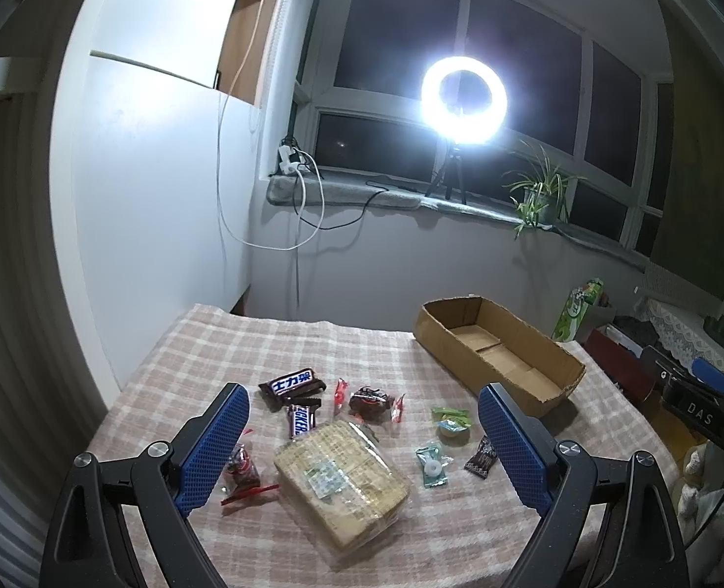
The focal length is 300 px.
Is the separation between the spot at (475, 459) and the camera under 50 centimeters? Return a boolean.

true

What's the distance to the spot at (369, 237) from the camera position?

Approximately 84.5 centimeters.

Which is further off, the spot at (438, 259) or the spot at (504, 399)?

Farther: the spot at (438, 259)

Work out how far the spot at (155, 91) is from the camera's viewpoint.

Estimated at 25.3 centimeters.

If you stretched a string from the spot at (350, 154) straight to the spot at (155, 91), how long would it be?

They're about 130.3 centimeters apart.

